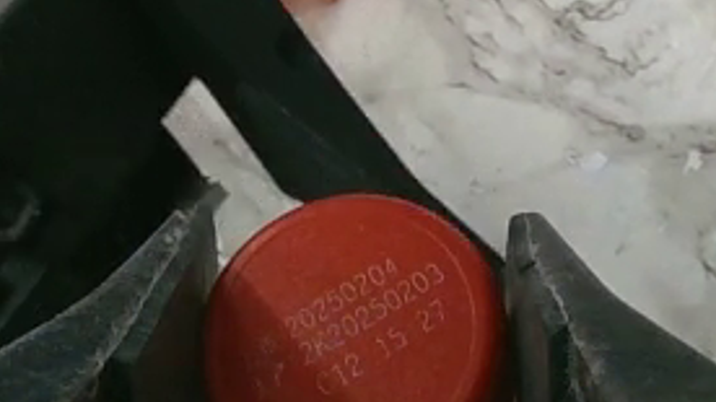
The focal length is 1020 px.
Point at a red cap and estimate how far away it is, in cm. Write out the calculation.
Location: (359, 387)
Endpoints: (206, 361), (504, 361)
Size in pixels = 504 - 206 = 298 px
True size ≈ 3.7 cm
Distance = focal length * true size / size in pixels = 1020 * 3.7 / 298 = 12.7 cm
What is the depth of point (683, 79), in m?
0.392
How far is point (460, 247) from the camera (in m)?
0.130
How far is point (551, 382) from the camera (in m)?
0.108
